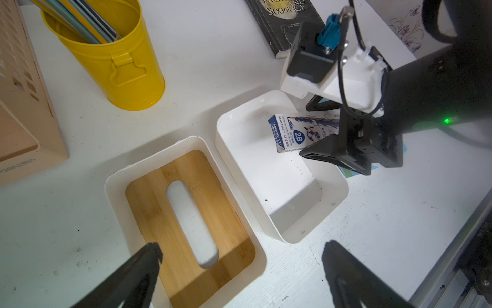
Estimate how far the lid at (160, 192) sits to the left or right of the gripper tips.
Left by 11.5 centimetres.
In the wrist image, what vertical offset does the carton at (290, 133) have from the end effector's pointing axis?
Up by 0.7 centimetres.
Estimate the camera's range to the carton at (290, 133).
22.4 centimetres.
How far ahead of the fingertips, in the direction they point, is the lid at (160, 192)?
12.7 centimetres.
Tell me which way, left or right, the TCP should go for the carton at (290, 133).
Right.
